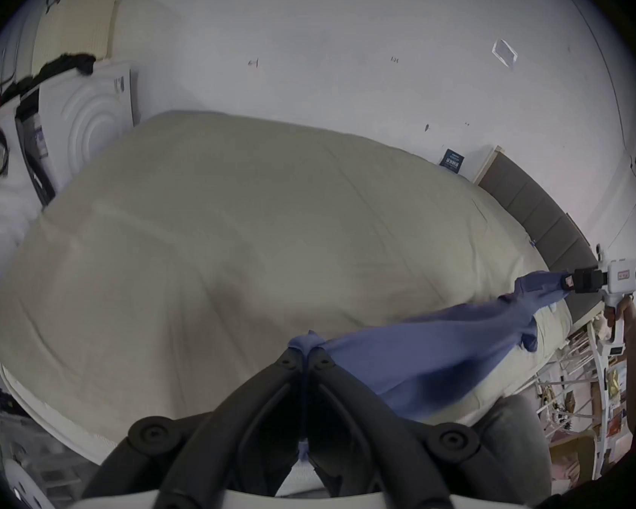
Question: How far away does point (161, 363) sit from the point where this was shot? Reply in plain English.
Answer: Point (161, 363) is at a depth of 18.1 centimetres.

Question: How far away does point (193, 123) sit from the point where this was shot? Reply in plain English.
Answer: Point (193, 123) is at a depth of 63.2 centimetres.

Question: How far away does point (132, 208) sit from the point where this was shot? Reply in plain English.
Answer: Point (132, 208) is at a depth of 30.0 centimetres.

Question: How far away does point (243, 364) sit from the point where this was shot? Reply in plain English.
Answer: Point (243, 364) is at a depth of 21.2 centimetres.

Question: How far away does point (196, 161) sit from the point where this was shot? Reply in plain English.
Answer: Point (196, 161) is at a depth of 45.0 centimetres.

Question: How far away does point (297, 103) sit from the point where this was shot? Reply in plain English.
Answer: Point (297, 103) is at a depth of 87.3 centimetres.

